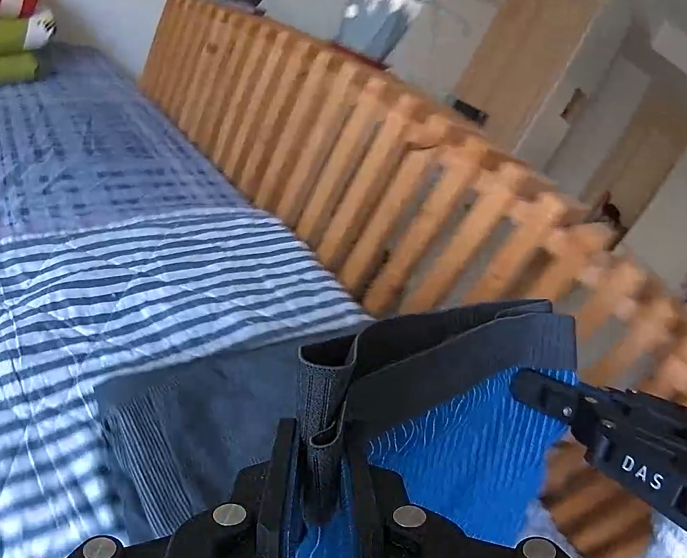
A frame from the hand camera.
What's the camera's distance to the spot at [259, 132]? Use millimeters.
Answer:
Roughly 665 millimeters from the viewpoint.
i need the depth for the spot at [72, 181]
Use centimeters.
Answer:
It's roughly 50.9 centimeters from the lens.
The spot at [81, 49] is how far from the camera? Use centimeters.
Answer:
102.8 centimeters from the camera.
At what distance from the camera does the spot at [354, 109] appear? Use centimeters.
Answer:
Around 53.5 centimeters.
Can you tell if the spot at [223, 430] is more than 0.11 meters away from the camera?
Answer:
yep
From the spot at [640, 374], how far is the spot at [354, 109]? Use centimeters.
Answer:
Straight line: 46.7 centimeters.
